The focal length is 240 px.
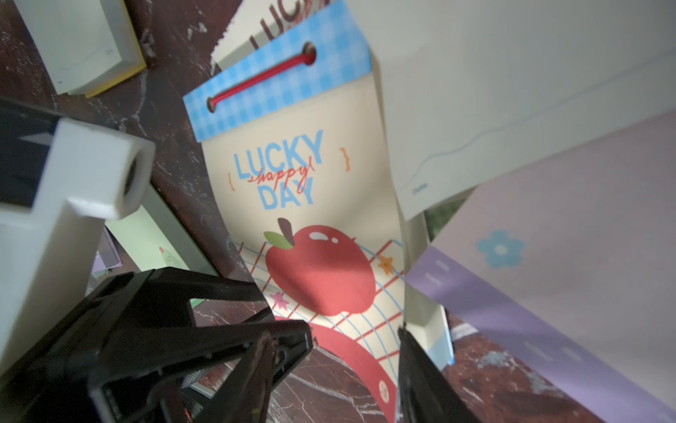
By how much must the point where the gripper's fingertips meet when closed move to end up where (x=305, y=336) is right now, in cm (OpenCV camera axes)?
(-1.4, 1.0, 2.5)

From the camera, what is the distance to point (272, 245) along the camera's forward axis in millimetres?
131

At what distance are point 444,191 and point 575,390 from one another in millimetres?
82

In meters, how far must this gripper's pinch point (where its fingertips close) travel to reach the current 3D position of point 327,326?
0.04

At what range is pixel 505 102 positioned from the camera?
0.201 ft

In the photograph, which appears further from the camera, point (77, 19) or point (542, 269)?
point (77, 19)

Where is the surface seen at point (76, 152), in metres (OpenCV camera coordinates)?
(-0.086, -0.017, 0.080)

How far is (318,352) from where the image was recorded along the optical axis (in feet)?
0.57

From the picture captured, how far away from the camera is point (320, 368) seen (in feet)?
0.59

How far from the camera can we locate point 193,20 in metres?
0.11

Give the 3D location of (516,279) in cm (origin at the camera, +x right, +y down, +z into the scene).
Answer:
(6.1, 2.2, 7.8)

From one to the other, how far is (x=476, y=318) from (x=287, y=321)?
0.08 metres

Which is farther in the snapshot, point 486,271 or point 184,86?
point 184,86

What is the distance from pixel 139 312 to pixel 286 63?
12.9 centimetres

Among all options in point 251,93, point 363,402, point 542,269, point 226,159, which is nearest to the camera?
point 542,269

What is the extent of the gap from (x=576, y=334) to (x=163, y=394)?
0.15 meters

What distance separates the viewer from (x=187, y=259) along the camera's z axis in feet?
0.60

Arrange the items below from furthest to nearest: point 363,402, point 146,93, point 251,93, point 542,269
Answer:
point 363,402 > point 146,93 > point 251,93 > point 542,269

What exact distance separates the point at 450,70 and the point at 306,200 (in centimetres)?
6.9

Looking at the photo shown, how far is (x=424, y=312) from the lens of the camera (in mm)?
104

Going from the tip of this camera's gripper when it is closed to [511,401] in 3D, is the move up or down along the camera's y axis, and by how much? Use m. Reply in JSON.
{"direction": "down", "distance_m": 0.035}

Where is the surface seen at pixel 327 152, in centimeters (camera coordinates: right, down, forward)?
(-0.2, -2.1, 9.5)

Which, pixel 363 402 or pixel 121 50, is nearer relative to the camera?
pixel 121 50

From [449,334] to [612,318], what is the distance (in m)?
0.06

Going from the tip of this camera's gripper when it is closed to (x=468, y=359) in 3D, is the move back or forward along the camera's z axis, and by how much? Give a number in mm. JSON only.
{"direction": "forward", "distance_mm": 20}

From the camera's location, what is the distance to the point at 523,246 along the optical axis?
0.07m

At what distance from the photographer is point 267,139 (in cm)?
10.9
